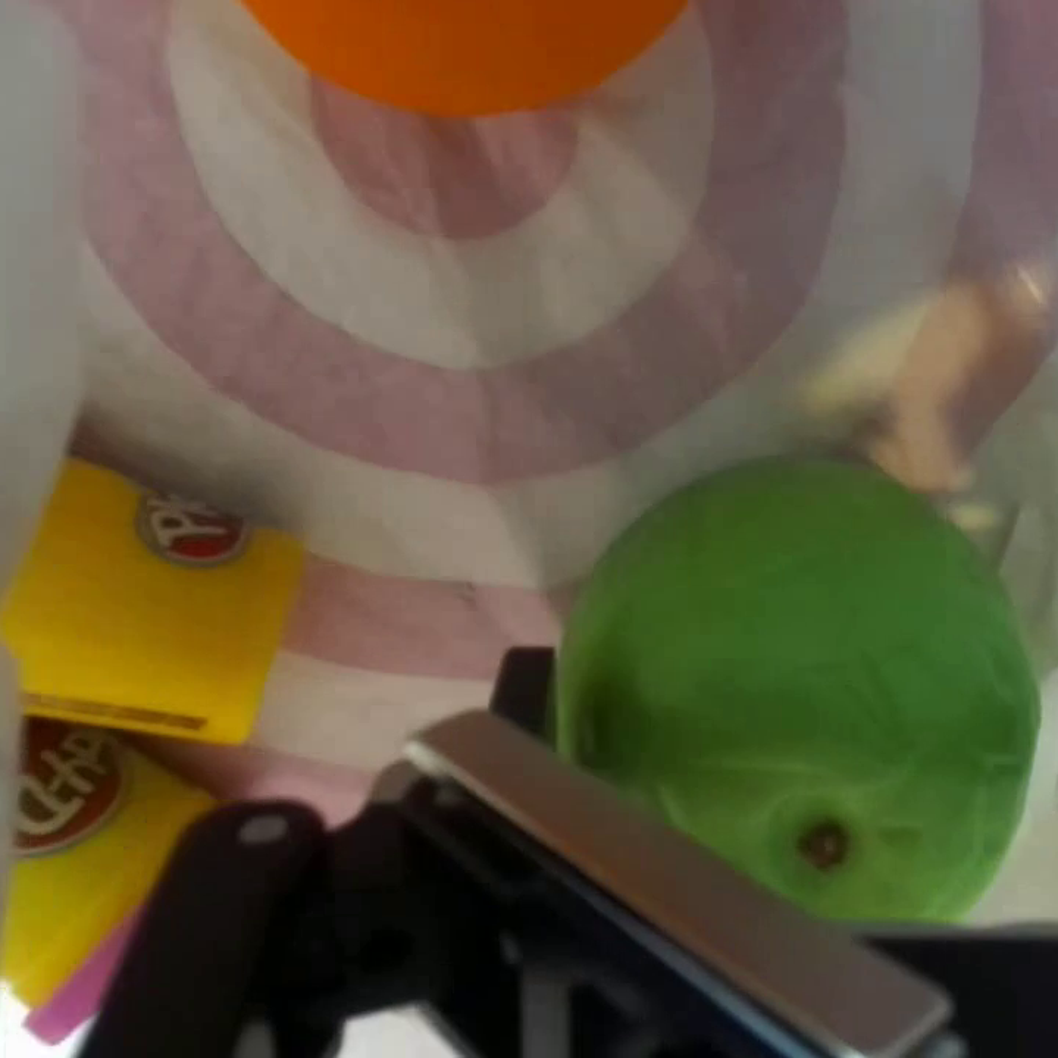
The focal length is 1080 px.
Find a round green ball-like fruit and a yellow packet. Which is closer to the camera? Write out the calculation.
Round green ball-like fruit: pixel (800, 692), depth ≈ 13.9 cm
Yellow packet: pixel (147, 604), depth ≈ 16.5 cm
Depths: 13.9 < 16.5
Closer to the camera: round green ball-like fruit
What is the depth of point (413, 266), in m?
0.173
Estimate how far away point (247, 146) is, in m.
0.164
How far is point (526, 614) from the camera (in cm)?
20.1
